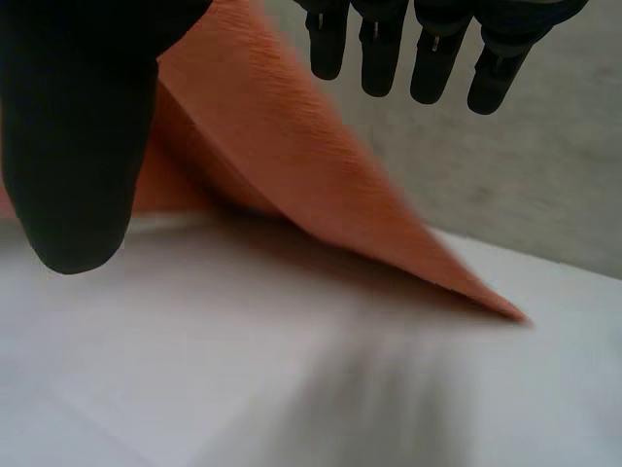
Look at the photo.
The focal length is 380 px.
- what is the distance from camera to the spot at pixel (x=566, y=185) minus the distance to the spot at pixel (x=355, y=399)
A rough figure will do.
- 297 millimeters.
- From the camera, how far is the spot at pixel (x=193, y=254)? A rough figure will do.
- 403 millimeters.
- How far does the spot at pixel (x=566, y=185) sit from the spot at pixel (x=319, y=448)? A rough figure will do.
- 520 millimeters.
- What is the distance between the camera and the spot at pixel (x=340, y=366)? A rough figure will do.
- 264 millimeters.
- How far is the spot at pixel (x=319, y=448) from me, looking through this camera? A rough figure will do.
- 200 millimeters.
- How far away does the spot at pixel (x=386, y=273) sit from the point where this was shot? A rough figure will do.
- 414 millimeters.
